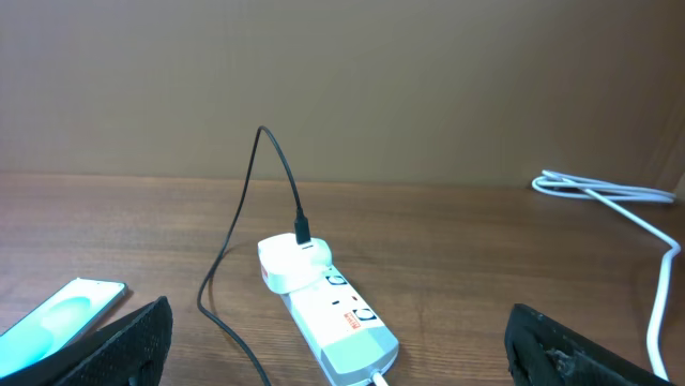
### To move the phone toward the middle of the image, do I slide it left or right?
right

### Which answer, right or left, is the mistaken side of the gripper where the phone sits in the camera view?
right

